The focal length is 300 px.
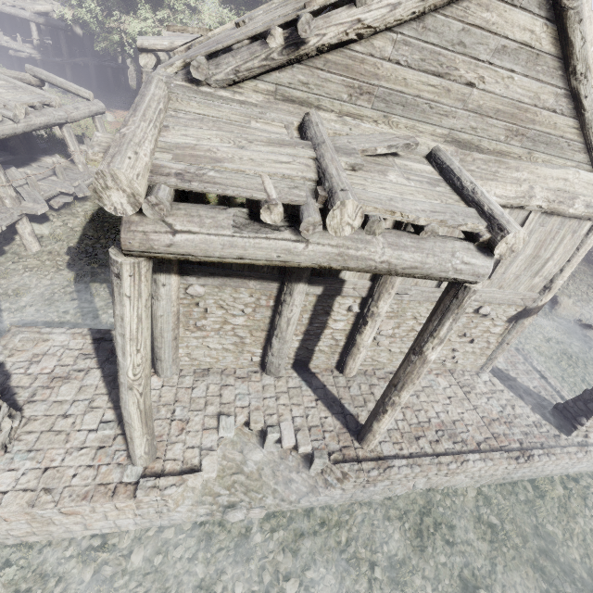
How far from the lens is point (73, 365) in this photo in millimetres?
6820

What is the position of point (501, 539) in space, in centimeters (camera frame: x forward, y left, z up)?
(681, -472, -559)

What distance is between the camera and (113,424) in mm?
5953

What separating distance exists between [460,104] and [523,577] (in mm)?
9482

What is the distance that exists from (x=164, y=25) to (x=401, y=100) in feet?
70.1

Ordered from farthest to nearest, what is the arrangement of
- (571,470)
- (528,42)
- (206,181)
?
(571,470)
(528,42)
(206,181)

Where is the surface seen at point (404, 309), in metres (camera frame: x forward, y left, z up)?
(7.45, -2.71, -0.34)

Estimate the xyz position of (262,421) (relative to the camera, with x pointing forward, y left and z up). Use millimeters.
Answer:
(6672, 761, -2804)

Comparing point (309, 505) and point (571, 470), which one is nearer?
point (309, 505)

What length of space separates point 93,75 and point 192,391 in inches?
1296

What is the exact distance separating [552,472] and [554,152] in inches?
323

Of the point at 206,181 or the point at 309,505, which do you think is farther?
the point at 309,505

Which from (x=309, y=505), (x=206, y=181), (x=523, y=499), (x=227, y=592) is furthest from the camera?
(x=523, y=499)

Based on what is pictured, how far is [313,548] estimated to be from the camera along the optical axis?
610 centimetres

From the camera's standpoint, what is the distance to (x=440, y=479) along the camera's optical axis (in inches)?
273

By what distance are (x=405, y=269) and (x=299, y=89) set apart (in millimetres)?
3040

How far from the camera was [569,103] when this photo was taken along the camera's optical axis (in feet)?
16.2

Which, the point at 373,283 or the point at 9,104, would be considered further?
the point at 9,104

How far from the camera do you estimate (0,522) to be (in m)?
4.81

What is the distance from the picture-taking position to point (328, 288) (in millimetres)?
6520

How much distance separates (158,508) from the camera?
5457 mm

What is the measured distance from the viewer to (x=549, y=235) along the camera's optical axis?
669 centimetres

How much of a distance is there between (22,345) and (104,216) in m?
7.54
